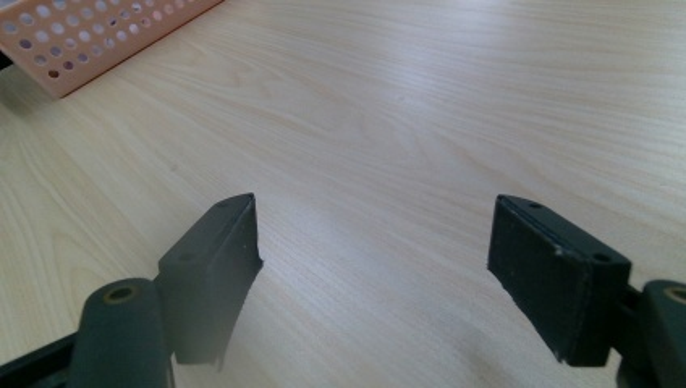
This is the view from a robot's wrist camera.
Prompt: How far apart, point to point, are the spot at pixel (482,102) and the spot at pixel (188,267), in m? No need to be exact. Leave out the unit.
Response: 0.20

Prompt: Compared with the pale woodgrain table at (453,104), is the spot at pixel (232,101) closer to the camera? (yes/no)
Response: No.

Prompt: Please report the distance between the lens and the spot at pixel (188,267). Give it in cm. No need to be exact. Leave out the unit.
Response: 7

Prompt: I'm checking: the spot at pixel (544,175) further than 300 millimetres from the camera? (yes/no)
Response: No.

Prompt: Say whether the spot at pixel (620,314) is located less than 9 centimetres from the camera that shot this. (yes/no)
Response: Yes.

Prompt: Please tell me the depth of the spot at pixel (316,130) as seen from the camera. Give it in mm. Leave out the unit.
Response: 234

